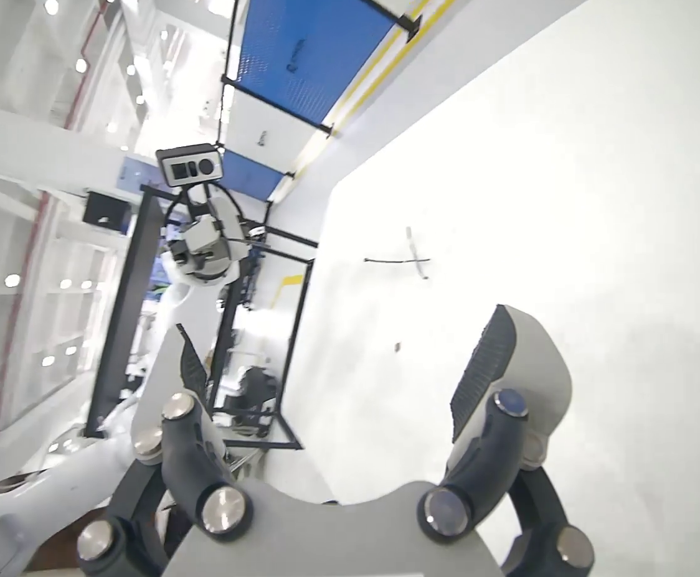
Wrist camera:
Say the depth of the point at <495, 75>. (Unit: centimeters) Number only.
34.9
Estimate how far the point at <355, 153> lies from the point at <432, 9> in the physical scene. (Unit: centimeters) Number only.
100.5
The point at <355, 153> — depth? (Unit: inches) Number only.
92.6
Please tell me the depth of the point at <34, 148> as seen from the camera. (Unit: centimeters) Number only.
197.1
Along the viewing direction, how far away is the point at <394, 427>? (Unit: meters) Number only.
0.352
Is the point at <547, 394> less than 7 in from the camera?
Yes.
